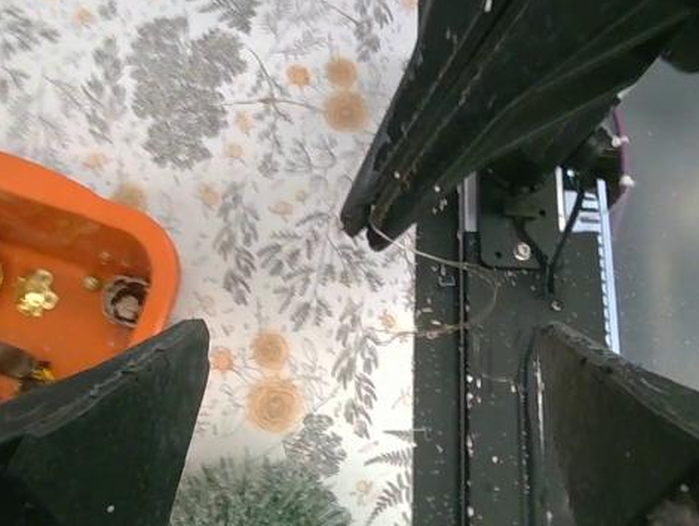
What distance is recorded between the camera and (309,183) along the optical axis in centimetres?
50.2

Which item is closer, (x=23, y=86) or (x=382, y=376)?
(x=382, y=376)

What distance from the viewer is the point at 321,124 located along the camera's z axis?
51.7 centimetres

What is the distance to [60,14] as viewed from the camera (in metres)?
0.536

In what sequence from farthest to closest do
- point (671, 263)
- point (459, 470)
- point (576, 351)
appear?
point (671, 263)
point (459, 470)
point (576, 351)

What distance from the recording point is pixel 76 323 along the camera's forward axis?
0.454 m

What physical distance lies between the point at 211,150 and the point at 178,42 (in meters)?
0.114

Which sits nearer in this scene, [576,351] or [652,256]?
[576,351]

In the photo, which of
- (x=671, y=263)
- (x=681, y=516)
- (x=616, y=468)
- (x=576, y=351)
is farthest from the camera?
(x=671, y=263)

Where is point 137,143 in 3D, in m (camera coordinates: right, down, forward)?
(-0.182, -0.103, 0.505)

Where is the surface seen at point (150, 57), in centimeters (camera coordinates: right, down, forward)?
(-17.9, -18.6, 52.8)

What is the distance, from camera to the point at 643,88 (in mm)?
538

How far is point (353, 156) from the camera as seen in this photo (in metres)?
0.509

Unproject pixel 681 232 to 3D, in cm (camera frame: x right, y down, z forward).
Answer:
(29.7, -2.7, 50.0)

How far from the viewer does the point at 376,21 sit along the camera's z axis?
1.797ft

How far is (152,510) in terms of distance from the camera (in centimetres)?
11.5

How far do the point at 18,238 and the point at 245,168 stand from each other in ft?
0.599

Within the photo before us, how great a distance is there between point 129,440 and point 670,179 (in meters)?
0.538

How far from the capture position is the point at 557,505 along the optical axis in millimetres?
435

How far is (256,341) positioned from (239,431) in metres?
0.070

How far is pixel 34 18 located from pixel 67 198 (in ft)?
0.862

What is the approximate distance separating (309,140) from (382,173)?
1.348 feet

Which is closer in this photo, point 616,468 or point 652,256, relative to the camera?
point 616,468
